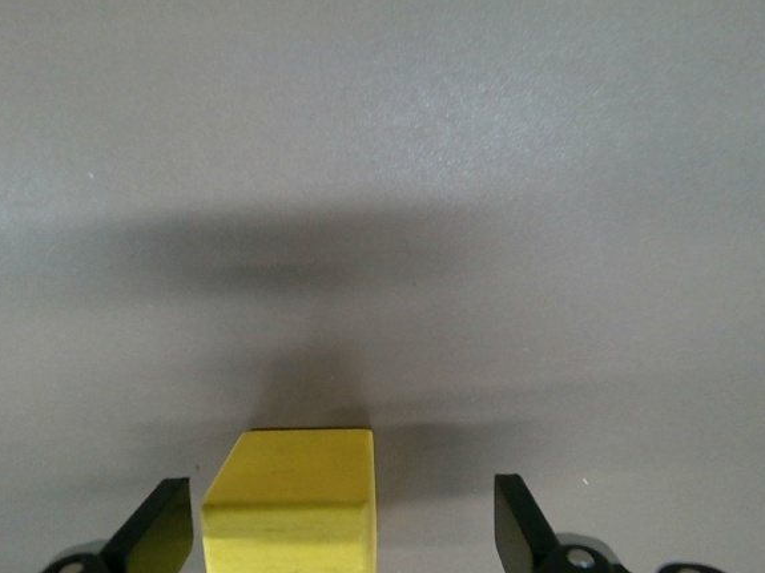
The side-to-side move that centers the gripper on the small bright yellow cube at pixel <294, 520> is 1.3 centimeters left.
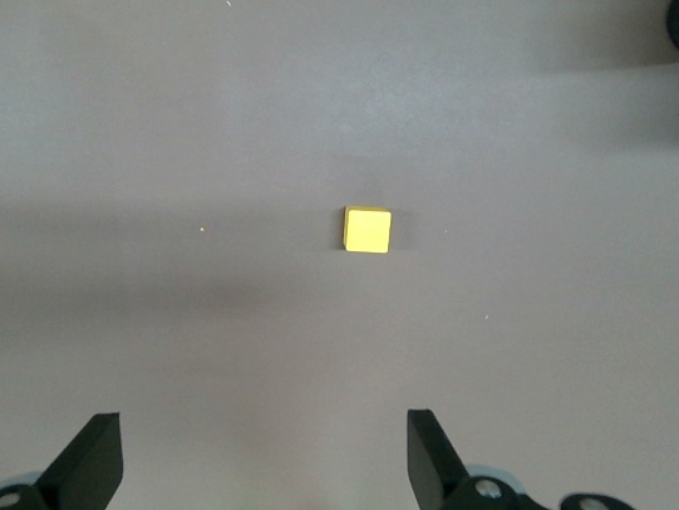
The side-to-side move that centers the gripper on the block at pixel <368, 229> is 9.9 centimeters right.
